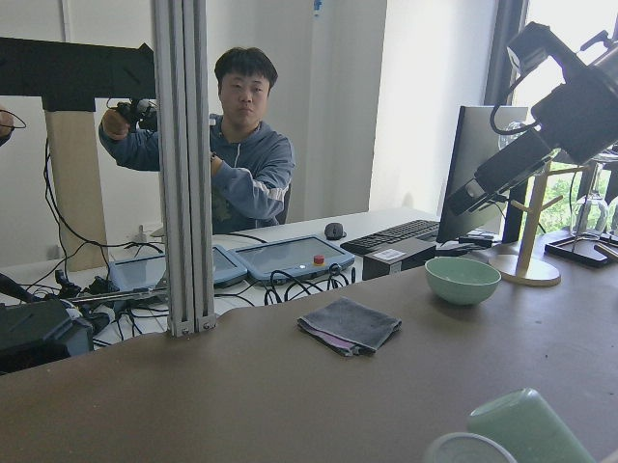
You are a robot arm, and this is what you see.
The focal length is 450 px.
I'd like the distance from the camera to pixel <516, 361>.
approx. 0.647m
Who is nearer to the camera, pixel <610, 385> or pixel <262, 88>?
pixel <610, 385>
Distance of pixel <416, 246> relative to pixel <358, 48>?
approx. 1.521m
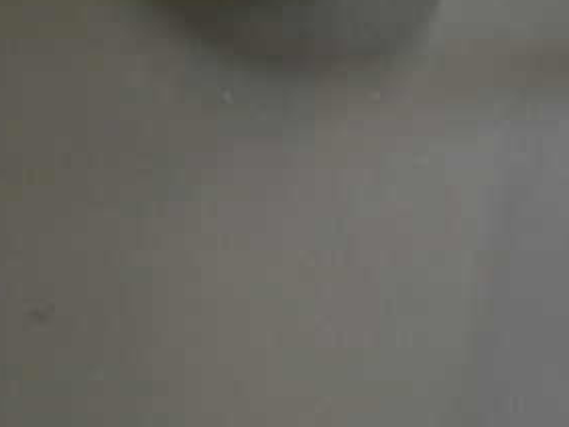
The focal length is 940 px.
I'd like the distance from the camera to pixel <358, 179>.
approx. 0.353m
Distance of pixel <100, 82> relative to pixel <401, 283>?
approx. 0.133m
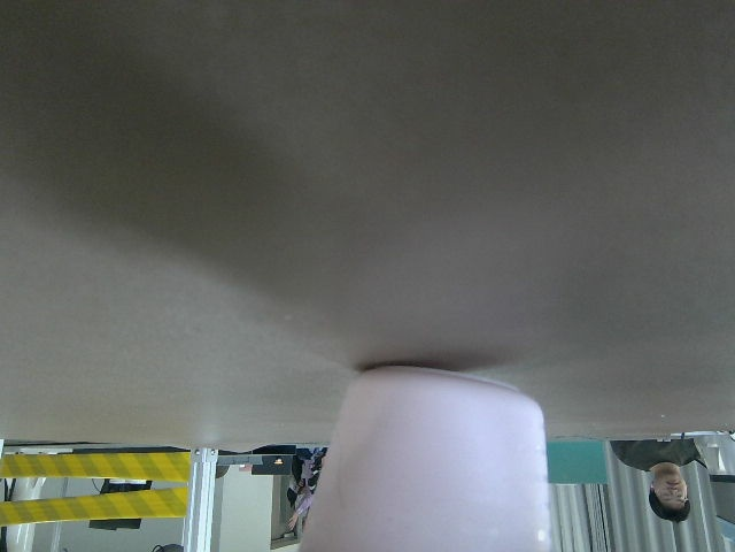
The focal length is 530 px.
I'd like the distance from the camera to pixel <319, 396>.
approx. 0.226m
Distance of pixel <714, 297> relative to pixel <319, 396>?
approx. 0.165m
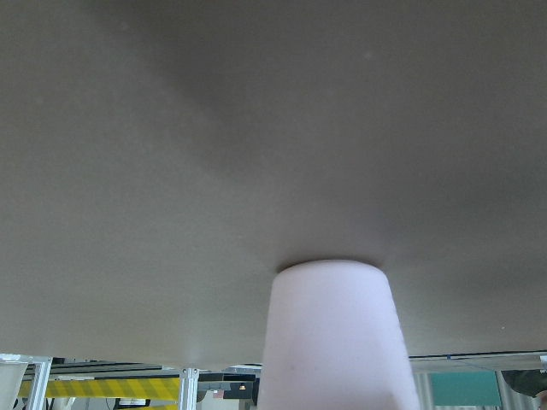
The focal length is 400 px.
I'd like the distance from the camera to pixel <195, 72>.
approx. 0.078m
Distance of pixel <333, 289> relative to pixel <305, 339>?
approx. 0.024m
